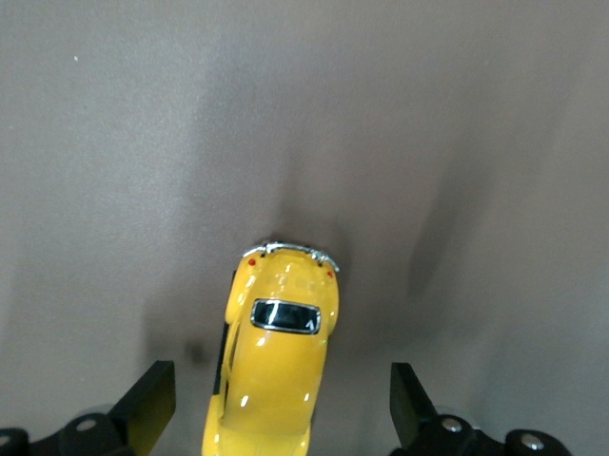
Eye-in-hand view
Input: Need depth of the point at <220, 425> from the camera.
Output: 149 mm.
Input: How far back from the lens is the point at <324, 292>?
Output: 149 mm.
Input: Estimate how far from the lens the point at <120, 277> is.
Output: 162 mm.
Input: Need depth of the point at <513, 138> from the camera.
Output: 168 mm.
